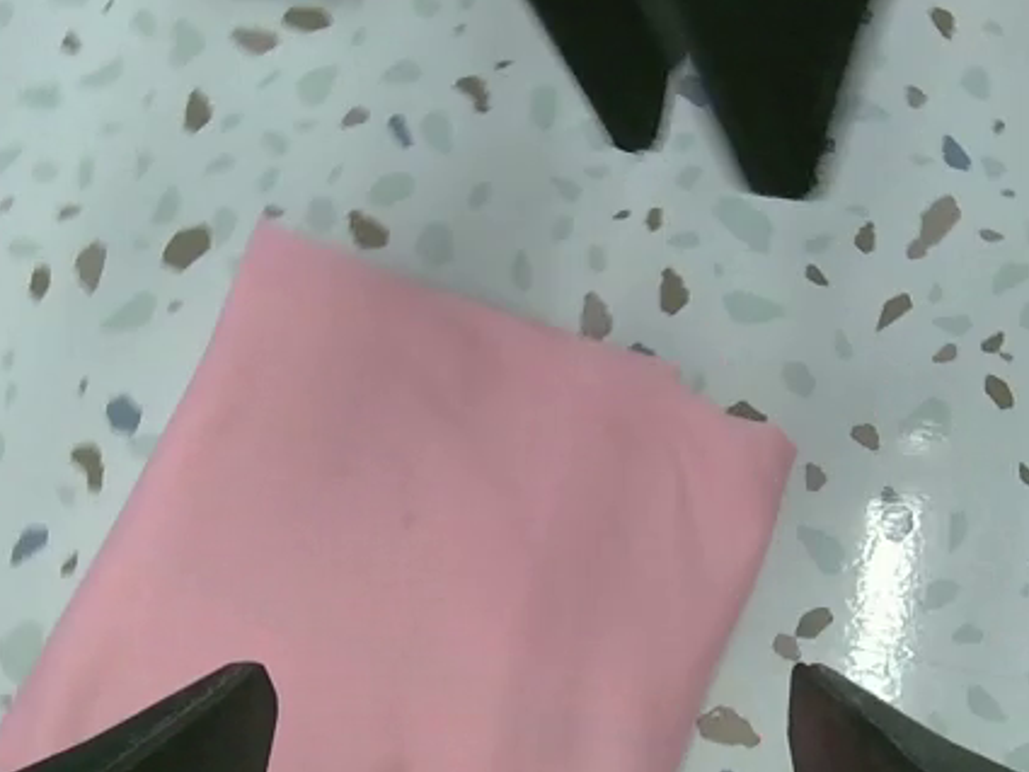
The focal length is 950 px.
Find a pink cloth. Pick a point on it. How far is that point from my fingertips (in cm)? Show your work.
Where the fingertips would meet: at (527, 684), depth ≈ 14.8 cm
Pink cloth: at (480, 538), depth ≈ 32.9 cm
Ahead = object depth − fingertip depth = 32.9 − 14.8 = 18.1 cm
Right of the fingertips ≈ -2.6 cm
Down from the fingertips ≈ -2.1 cm
Straight-line distance = √(ahead² + right² + down²) = √(18.1² + (-2.6)² + (-2.1)²) = 18.4 cm
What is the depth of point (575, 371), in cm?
34.4
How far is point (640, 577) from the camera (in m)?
0.323
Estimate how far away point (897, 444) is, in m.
0.332
